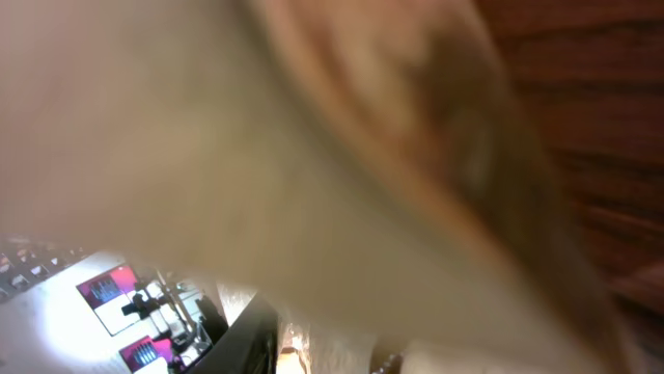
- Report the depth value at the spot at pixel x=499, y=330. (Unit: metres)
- Relative to the camera, the spot at pixel x=499, y=330 sits at a depth of 0.064 metres.
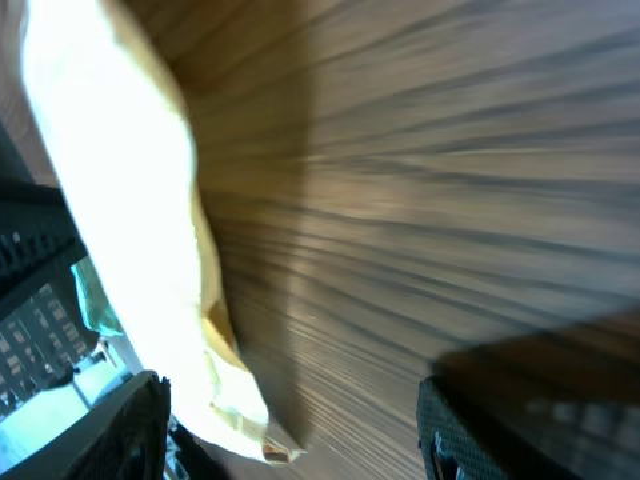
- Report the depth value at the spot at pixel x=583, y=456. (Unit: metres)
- Relative to the camera, the spot at pixel x=583, y=456 sits at a depth of 0.074 metres.
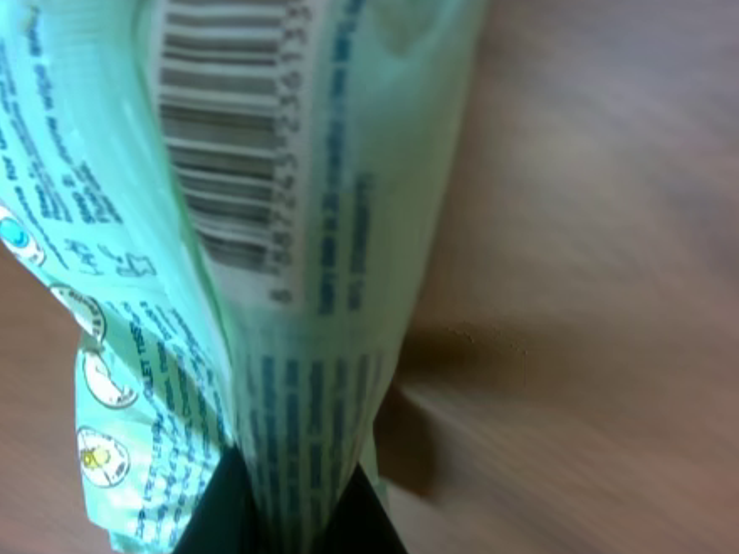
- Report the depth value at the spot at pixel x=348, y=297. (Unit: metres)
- Relative to the camera, the spot at pixel x=348, y=297 sits at a depth of 0.070 metres.
